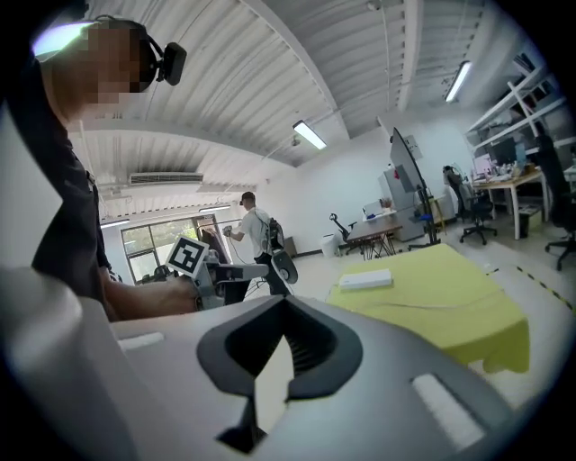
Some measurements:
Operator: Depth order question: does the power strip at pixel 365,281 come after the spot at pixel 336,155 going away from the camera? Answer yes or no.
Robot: no
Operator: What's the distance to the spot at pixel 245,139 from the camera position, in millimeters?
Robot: 2204 millimeters
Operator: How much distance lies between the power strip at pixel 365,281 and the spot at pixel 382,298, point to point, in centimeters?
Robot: 10.4 centimeters
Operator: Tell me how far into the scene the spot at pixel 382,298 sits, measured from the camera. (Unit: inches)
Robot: 15.6 inches
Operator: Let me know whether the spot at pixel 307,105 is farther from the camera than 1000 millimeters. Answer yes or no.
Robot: yes
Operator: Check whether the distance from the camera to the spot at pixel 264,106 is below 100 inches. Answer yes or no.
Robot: yes
